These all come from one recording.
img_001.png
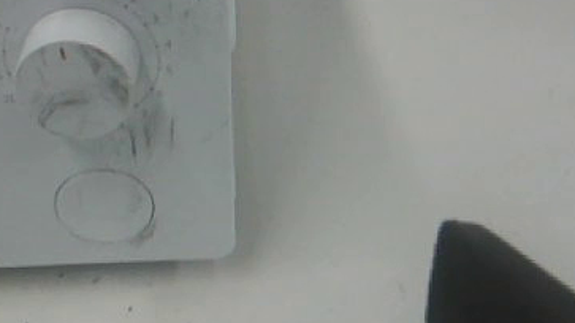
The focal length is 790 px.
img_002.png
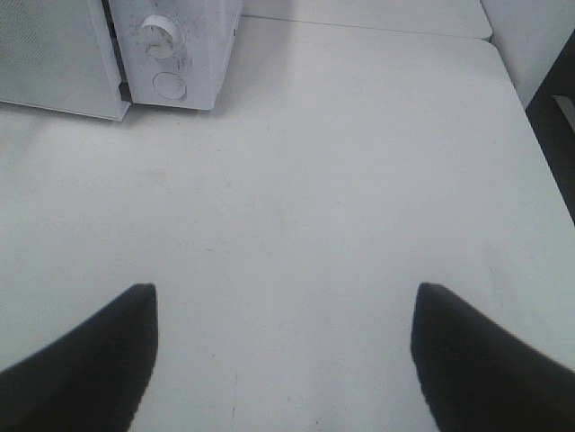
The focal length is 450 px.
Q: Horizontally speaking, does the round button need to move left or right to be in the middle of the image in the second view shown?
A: right
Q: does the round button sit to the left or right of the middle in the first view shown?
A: left
